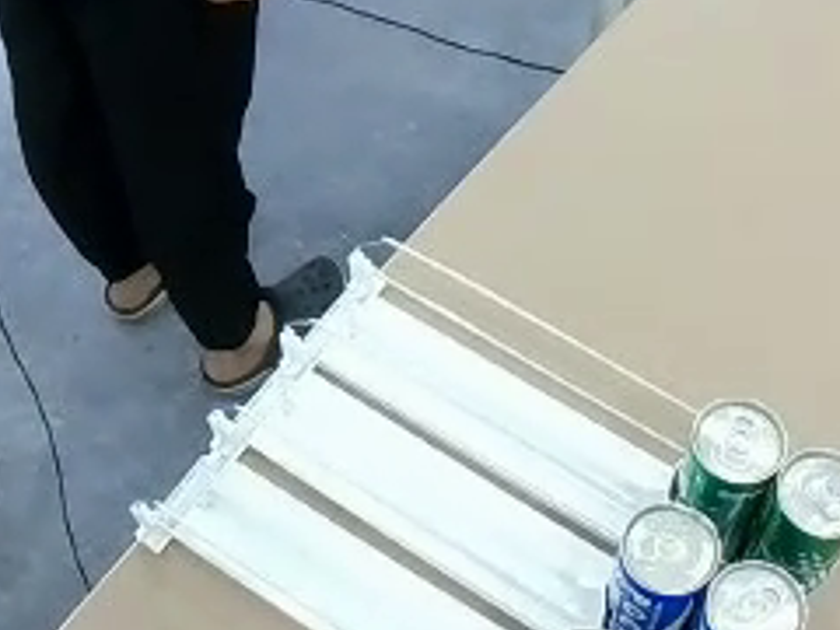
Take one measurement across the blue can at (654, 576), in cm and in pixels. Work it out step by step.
Physical span ~ 4.6 cm
Edge pixels: (618, 556), (697, 600)
Apparent span = sqrt((697 - 618)**2 + (600 - 556)**2) = 90 px
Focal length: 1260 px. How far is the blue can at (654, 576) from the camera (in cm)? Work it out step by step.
Depth = focal length * physical span / apparent span = 1260 * 4.6 / 90 = 64.4 cm
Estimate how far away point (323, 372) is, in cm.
83.3
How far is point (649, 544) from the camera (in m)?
0.63
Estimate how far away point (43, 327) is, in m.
1.91
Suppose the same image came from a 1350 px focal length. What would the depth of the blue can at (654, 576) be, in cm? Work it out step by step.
Depth = focal length * physical span / apparent span = 1350 * 4.6 / 90 = 69.0 cm
